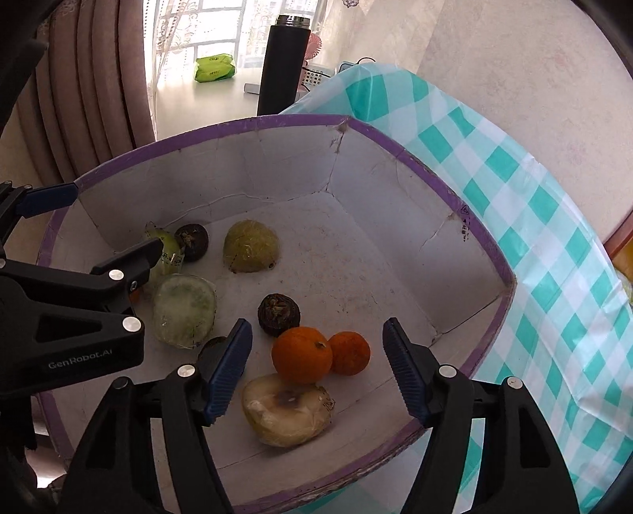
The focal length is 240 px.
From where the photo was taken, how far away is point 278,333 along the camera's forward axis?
197 mm

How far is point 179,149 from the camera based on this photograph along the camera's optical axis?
6.95 inches

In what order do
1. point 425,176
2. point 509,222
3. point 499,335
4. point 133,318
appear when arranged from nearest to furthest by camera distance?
point 133,318 → point 425,176 → point 499,335 → point 509,222

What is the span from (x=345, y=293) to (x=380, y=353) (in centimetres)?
7.0

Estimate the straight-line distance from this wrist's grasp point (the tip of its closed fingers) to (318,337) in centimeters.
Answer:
4.1

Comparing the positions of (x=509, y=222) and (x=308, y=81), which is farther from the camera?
(x=308, y=81)

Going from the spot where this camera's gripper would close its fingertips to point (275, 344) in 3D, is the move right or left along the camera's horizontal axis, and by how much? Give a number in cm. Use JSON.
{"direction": "left", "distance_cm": 3.1}

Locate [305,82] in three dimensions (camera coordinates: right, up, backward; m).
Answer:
(-0.036, 0.503, -0.543)

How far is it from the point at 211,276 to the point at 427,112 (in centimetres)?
38.4

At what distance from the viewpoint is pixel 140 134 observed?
0.447m

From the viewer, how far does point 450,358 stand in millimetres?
138

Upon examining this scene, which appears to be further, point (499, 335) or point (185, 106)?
point (185, 106)

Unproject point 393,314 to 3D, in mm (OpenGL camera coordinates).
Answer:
(78, -54, -240)

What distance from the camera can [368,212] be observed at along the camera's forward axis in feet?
0.916

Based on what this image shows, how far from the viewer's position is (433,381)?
7.0cm

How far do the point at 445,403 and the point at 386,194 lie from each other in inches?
8.95

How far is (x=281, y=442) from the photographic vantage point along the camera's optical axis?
130 millimetres

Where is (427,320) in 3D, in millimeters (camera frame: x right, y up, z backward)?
(119, -62, -241)

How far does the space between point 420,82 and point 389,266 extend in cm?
27.5

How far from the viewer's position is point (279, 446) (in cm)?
13.1

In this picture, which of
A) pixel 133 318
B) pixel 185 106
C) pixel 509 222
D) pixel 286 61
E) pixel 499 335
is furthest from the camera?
pixel 185 106

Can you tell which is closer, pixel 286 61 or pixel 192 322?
pixel 192 322

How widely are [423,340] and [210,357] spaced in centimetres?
21.3

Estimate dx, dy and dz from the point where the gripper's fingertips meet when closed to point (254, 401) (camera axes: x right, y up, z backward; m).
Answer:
(-0.044, -0.059, -0.015)

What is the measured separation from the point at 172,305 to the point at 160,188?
11.5 centimetres

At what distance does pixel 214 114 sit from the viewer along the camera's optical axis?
1.300ft

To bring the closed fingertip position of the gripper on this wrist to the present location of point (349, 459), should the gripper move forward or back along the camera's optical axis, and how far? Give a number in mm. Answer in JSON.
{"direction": "back", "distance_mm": 47}
